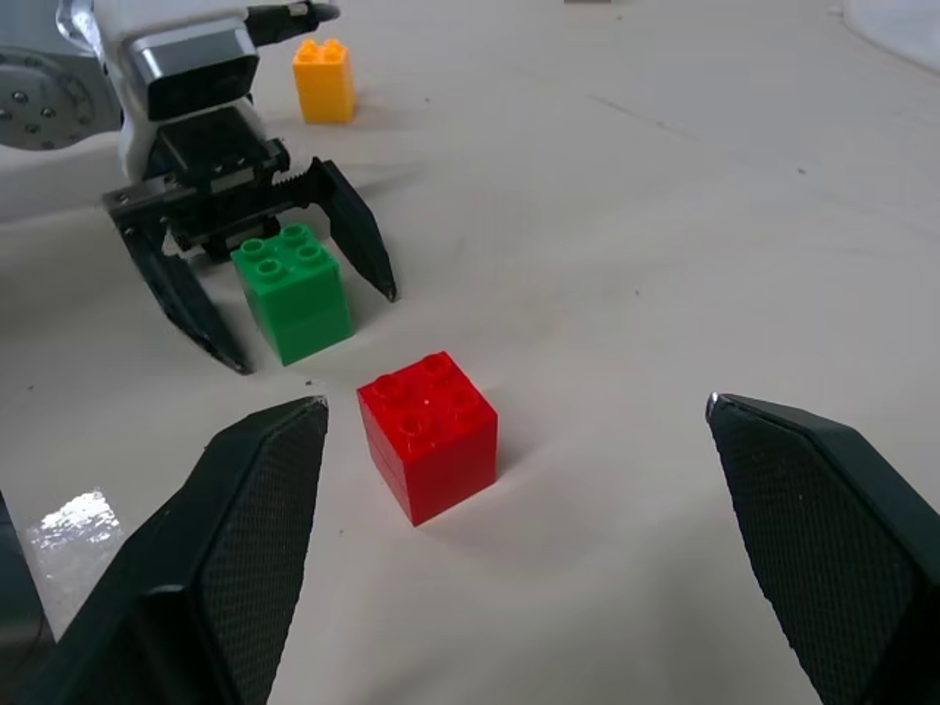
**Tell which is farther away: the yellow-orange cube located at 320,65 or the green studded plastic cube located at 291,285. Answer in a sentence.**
I'd go with the yellow-orange cube.

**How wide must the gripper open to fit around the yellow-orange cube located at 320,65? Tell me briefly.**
roughly 3.3 cm

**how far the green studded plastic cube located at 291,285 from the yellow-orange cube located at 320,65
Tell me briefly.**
Looks like 20.8 cm.

